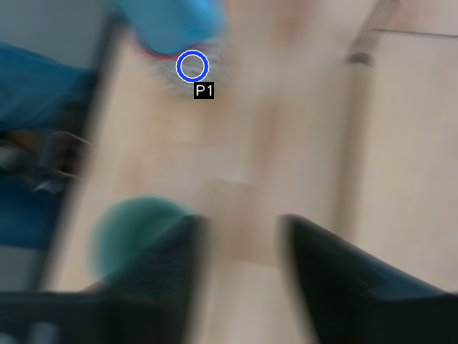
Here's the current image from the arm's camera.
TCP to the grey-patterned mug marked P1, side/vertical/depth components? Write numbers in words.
left three centimetres, up five centimetres, forward nineteen centimetres
